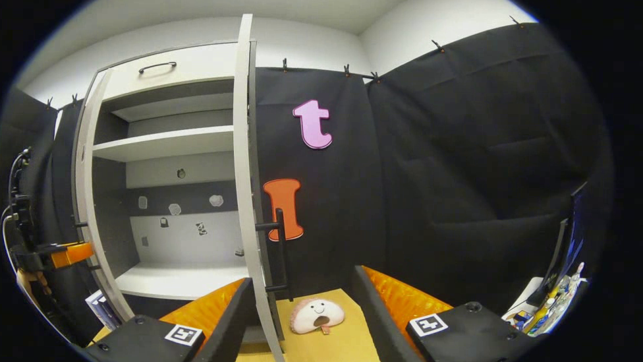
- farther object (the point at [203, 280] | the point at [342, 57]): the point at [342, 57]
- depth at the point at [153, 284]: 6.8 inches
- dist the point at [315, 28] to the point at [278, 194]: 35.4 inches
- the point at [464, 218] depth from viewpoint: 13.3 inches
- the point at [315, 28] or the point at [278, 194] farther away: the point at [315, 28]
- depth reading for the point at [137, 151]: 7.5 inches
